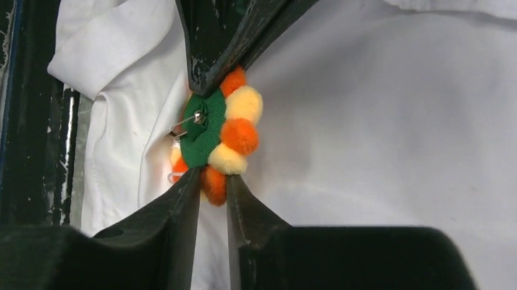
[request] Swinging the camera to the right, is the garment @ (381, 110) lost from view later or earlier than the middle of the current shot?
[reply] later
[request] Pushing it away from the image centre, which direction does the garment @ (381, 110) go: left or right?
[reply] right
